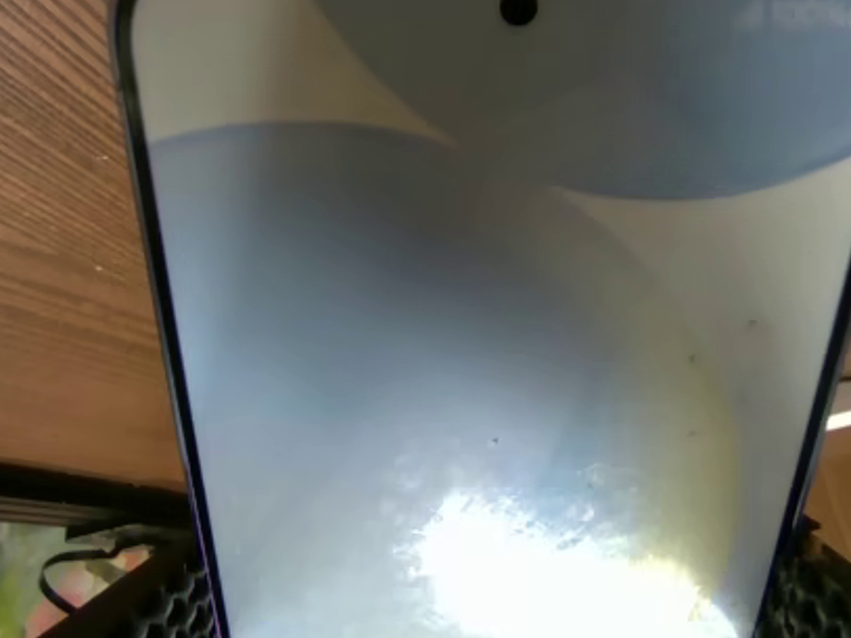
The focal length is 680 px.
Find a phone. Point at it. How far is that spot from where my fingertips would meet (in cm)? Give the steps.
Where the fingertips would meet: pixel (455, 570), depth ≈ 9.5 cm
Phone: pixel (513, 164), depth ≈ 6.6 cm
Forward = object depth − fingertip depth = 6.6 − 9.5 = -2.9 cm
Right of the fingertips ≈ 0.6 cm
Down from the fingertips ≈ -5.0 cm
Straight-line distance = √(forward² + right² + down²) = √((-2.9)² + 0.6² + (-5.0)²) = 5.8 cm
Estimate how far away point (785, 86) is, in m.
0.062
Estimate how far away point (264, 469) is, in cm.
8.1
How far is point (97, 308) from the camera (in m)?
0.246
